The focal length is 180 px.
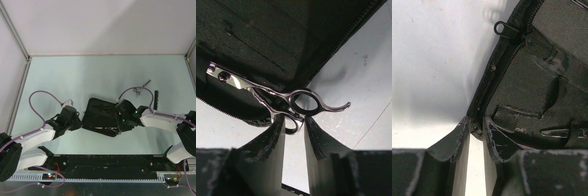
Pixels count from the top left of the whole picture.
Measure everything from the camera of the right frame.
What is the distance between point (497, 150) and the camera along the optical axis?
77mm

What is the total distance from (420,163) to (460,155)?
0.132 feet

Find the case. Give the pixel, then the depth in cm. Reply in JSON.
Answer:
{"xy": [548, 73], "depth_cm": 16.8}

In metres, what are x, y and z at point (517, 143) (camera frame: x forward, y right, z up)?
(0.173, 0.026, -0.044)

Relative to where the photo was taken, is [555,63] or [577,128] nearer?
[555,63]

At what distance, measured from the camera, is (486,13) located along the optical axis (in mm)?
133

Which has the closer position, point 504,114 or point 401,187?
point 401,187

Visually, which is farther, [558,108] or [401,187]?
[558,108]

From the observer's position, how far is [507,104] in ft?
0.52

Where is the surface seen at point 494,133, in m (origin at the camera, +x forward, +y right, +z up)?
(0.101, 0.002, -0.020)

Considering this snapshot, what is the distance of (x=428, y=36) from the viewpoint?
118mm

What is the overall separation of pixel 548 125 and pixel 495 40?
105mm

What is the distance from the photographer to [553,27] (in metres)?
0.16

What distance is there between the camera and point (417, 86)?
123 mm

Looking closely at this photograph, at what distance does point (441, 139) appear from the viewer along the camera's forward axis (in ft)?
0.30

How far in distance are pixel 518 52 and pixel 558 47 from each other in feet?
0.14

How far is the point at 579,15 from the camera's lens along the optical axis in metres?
0.16

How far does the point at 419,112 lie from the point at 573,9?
0.511ft
